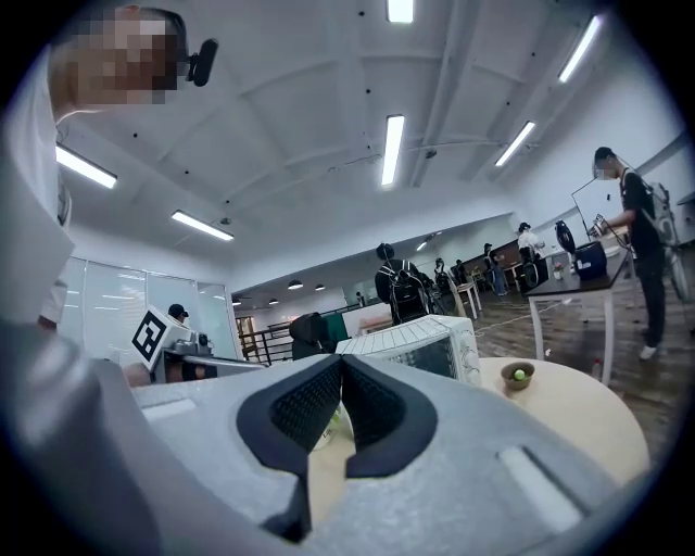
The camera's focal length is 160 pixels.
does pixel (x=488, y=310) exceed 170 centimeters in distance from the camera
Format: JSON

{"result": true}

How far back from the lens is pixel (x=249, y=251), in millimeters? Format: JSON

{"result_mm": 3872}

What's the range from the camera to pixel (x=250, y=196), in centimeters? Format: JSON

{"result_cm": 286.9}

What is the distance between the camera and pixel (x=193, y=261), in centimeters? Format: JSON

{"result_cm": 281.6}

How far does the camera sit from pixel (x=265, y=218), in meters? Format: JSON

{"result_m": 3.662}

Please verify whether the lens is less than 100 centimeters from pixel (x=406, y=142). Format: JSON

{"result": false}

